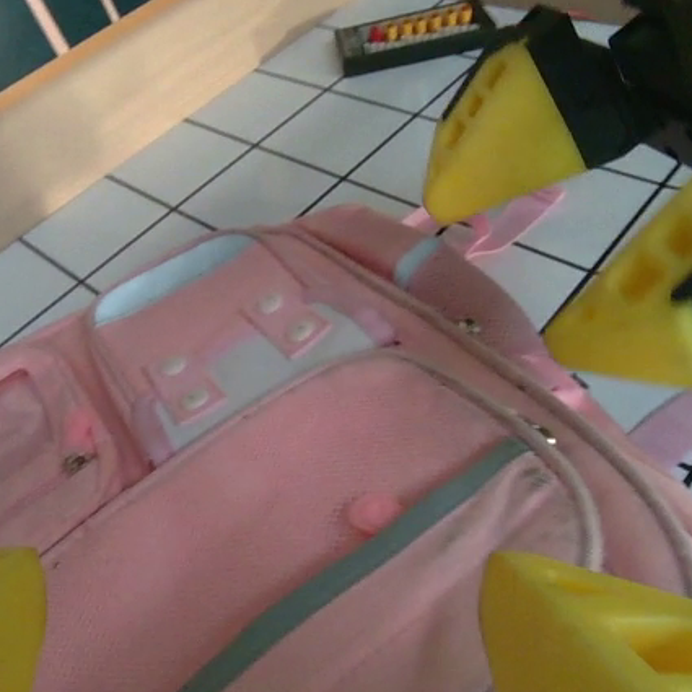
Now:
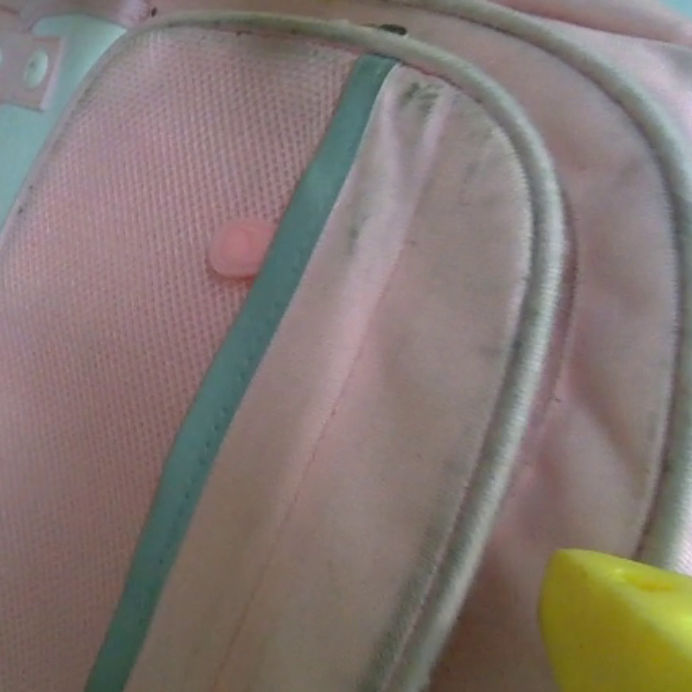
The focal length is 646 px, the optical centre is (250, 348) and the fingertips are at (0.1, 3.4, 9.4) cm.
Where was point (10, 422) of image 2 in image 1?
[158, 546]
